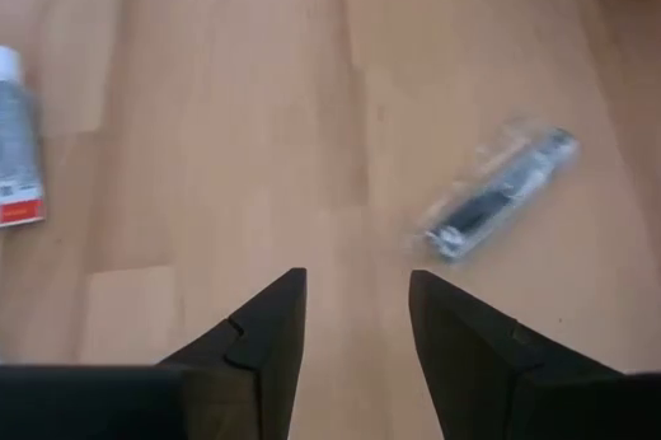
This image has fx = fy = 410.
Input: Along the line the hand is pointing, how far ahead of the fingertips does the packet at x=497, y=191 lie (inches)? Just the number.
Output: 2.6
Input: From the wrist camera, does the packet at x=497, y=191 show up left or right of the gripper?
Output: right
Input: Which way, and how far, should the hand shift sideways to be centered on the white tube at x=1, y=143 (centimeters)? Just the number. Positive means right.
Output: -17.6
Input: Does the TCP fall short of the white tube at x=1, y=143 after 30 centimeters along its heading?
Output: No.
